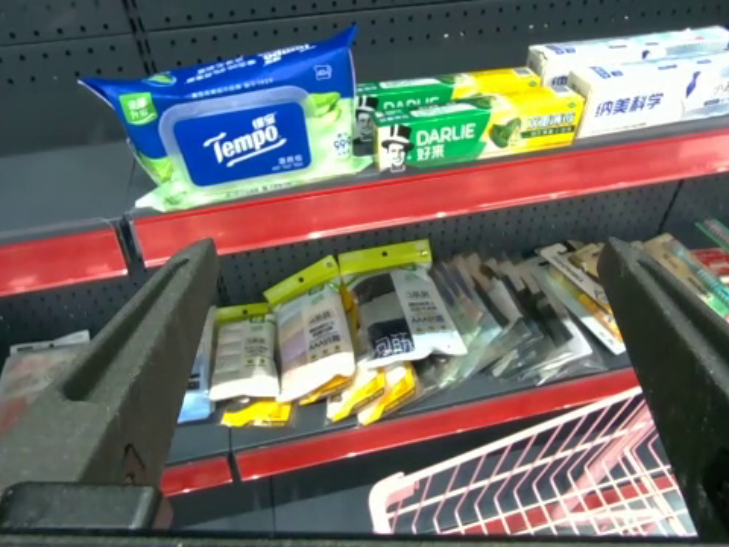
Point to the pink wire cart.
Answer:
[550, 471]

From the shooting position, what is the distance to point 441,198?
430mm

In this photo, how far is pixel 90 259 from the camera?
39.7 centimetres

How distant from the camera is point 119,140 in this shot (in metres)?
0.500

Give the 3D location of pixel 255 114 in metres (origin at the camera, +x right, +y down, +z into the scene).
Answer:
(-0.077, -0.112, 0.355)

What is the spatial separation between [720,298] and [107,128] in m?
1.003

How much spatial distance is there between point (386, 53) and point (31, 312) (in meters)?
0.680

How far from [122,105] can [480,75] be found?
309mm

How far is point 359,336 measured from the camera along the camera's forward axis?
2.441 feet

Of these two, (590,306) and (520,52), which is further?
(590,306)

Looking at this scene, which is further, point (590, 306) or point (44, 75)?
point (590, 306)

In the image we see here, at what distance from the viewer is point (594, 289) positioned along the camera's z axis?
852 millimetres

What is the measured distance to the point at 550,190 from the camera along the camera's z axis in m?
0.453

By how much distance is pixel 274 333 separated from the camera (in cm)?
79.7

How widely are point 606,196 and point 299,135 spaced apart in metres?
0.708

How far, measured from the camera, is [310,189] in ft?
1.325

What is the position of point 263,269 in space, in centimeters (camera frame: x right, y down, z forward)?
(-16.8, -0.7, 83.6)

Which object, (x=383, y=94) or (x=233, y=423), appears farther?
(x=233, y=423)
